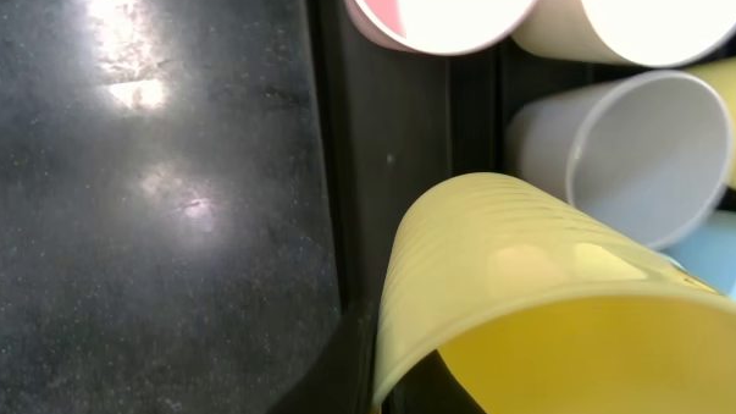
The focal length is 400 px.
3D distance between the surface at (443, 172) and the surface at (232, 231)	0.134 m.
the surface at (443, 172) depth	0.246 m.
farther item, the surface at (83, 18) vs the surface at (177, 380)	The surface at (177, 380).
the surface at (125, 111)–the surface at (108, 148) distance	0.023 m.
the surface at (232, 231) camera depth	0.235 m.
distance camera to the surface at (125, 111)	0.208 m.
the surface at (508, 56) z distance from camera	0.234 m.
